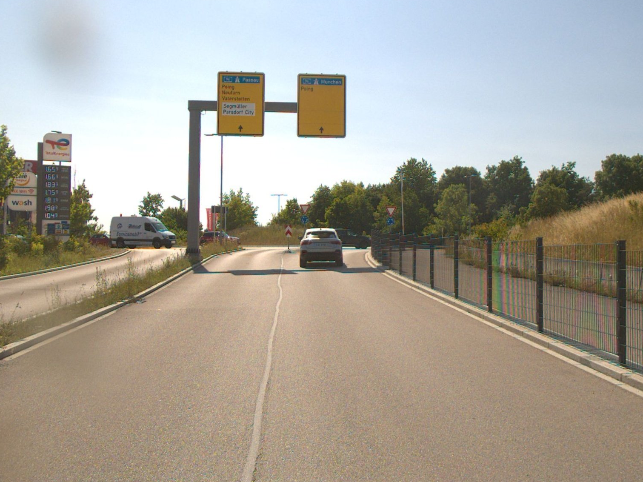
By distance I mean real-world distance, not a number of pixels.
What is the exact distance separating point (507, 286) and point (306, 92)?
17656mm

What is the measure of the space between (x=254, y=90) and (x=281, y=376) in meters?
27.7

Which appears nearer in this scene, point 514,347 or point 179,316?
point 514,347

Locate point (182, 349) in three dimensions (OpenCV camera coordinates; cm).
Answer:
(-185, 137, 914)

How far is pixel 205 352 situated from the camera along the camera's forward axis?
358 inches

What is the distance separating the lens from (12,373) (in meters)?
7.69

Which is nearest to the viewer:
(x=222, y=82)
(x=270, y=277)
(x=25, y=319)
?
(x=25, y=319)

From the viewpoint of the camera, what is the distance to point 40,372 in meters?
7.74

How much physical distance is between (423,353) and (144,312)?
6.85 m

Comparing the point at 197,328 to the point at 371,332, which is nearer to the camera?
the point at 371,332

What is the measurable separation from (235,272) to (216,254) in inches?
622

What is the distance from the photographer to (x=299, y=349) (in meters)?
9.15

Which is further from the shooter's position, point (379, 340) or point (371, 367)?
point (379, 340)

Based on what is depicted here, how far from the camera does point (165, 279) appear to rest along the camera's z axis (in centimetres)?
2168

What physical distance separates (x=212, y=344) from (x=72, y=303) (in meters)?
6.95

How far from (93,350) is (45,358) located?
0.67 meters

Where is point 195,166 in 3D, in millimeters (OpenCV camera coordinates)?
(-6154, -3444, 33538)

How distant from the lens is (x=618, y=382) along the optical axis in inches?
279

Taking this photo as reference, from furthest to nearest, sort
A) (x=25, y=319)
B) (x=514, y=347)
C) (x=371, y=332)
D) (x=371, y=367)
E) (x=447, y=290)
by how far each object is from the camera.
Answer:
1. (x=447, y=290)
2. (x=25, y=319)
3. (x=371, y=332)
4. (x=514, y=347)
5. (x=371, y=367)

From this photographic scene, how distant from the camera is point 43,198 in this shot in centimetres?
3465

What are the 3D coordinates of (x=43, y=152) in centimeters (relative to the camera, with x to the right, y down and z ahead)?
(-1408, -426, 3464)

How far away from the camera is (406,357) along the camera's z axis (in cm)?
850

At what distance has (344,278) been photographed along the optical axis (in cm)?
2191
